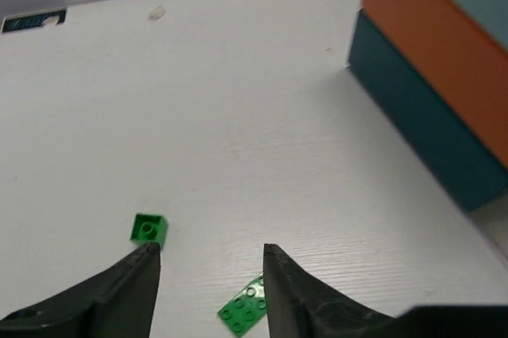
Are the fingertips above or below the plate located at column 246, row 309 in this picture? above
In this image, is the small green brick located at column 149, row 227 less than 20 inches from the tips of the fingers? yes
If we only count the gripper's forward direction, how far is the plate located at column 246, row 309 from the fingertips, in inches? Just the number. 2.6
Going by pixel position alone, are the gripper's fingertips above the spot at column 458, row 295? yes
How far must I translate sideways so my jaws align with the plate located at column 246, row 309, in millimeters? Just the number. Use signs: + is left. -28
